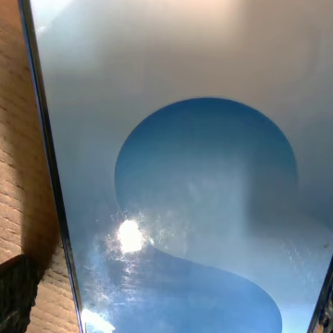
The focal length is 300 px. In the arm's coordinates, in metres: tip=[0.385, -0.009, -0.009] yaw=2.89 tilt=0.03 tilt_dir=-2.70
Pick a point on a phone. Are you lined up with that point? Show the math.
Phone: at (213, 185)
Where the gripper would land: (174, 273)
Gap right in the image ≈ 0.009 m
Gap up in the image ≈ 0.035 m
Image right, in the arm's axes = (cos(yaw), sin(yaw)) = (cos(2.89), sin(2.89)) = (-0.969, 0.249)
Image up, in the arm's axes = (-sin(yaw), cos(yaw)) = (-0.249, -0.969)
Move = gap right · image right + gap up · image up = 0.009 · (-0.969, 0.249) + 0.035 · (-0.249, -0.969) = (-0.017, -0.032) m
Goal = tip + move = (0.385, -0.009) + (-0.017, -0.032) = (0.368, -0.041) m
Length of the move = √((-0.017)² + (-0.032)²) = 0.036 m
Lined up (within 0.02 m)? 0.036 ≥ 0.02, so no
